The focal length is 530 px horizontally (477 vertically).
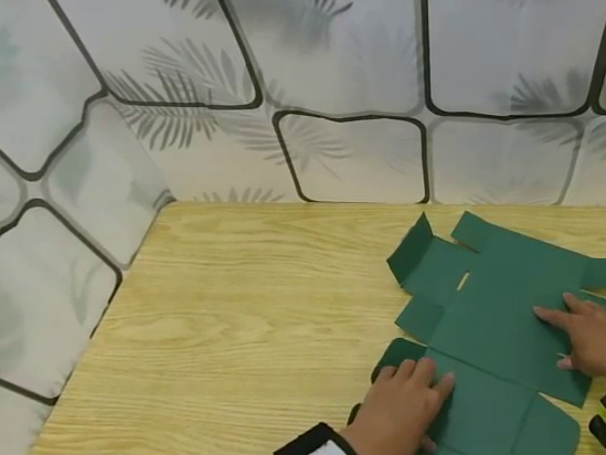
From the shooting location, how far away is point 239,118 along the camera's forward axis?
0.692 m

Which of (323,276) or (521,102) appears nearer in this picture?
(521,102)

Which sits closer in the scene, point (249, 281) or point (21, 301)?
point (21, 301)

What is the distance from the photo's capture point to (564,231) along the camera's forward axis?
0.681 meters

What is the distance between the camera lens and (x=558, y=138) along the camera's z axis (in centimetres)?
59.7

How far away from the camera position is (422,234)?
2.303 ft

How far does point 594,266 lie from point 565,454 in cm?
25.8

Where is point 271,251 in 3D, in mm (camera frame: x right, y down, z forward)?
(-40, 37, 764)

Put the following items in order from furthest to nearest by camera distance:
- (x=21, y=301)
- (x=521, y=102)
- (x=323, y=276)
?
(x=323, y=276), (x=21, y=301), (x=521, y=102)

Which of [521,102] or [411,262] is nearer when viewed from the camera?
[521,102]

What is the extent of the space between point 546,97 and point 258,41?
0.327 metres

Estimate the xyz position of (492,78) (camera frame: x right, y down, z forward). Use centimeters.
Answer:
(20.6, -18.5, 55.5)

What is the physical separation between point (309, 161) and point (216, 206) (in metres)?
0.183

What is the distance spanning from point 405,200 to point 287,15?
32.6 centimetres

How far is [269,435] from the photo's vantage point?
602 mm

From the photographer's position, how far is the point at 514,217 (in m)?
0.709

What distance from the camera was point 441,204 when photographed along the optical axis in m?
0.749

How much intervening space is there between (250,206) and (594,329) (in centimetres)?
52.1

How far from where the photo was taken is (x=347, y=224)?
0.775 m

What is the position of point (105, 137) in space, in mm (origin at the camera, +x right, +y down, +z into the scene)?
(-234, -124, 728)

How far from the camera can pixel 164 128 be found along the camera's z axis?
2.407 feet

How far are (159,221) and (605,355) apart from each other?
63.7 cm

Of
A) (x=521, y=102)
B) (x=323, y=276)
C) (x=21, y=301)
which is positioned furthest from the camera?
(x=323, y=276)
